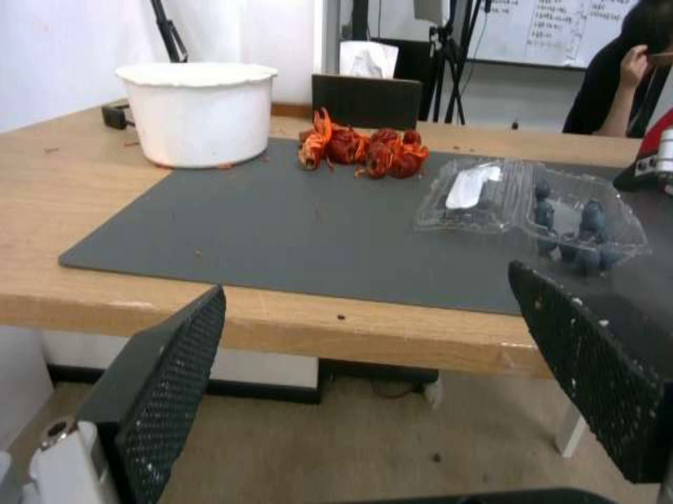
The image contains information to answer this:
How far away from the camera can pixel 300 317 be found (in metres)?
0.25

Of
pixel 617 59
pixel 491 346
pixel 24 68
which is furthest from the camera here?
pixel 617 59

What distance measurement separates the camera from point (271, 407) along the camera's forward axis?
3.926ft

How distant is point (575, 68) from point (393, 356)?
292.5cm

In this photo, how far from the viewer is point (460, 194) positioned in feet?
1.23

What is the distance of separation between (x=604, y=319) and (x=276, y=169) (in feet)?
1.47

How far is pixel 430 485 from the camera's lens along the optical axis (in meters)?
1.01

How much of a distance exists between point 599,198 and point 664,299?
0.16 m

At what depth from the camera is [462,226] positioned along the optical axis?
35.1cm

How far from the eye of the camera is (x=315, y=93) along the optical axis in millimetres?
716

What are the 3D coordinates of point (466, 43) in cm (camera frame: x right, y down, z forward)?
(78.6, -95.5, 204.1)

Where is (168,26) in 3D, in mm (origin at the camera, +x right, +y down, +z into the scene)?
(-335, -342, 676)

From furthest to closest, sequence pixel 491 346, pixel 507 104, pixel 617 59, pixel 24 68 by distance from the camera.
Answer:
pixel 507 104, pixel 617 59, pixel 24 68, pixel 491 346

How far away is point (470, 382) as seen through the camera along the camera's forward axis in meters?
1.32

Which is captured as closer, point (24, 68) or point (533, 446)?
point (24, 68)

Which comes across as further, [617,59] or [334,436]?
[617,59]

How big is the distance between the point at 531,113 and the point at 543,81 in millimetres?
190

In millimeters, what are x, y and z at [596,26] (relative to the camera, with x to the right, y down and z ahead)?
(1774, -1162, 2299)

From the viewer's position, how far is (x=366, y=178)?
1.580 feet

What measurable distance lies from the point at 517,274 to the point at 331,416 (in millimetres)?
1147

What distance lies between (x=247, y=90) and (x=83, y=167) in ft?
0.78

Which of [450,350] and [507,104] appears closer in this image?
[450,350]

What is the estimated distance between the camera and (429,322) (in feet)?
0.82
